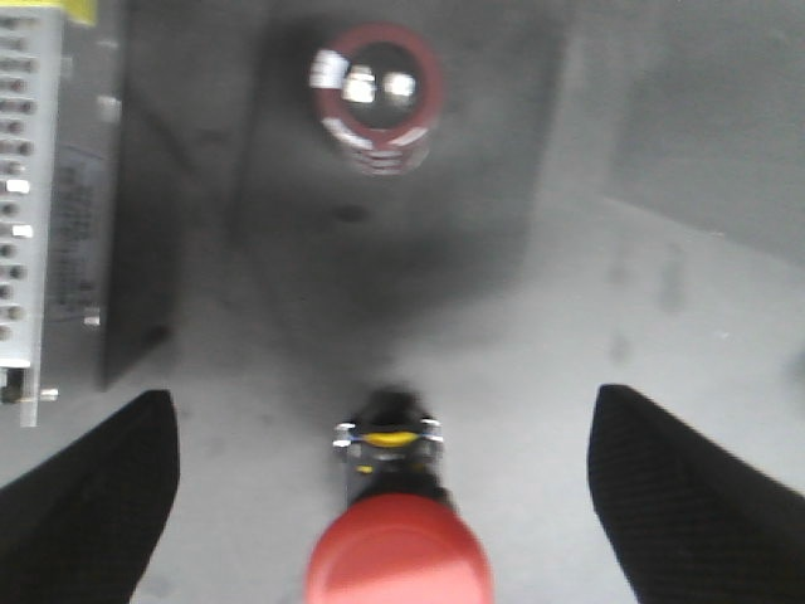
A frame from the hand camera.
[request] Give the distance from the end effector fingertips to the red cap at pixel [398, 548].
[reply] 27 millimeters
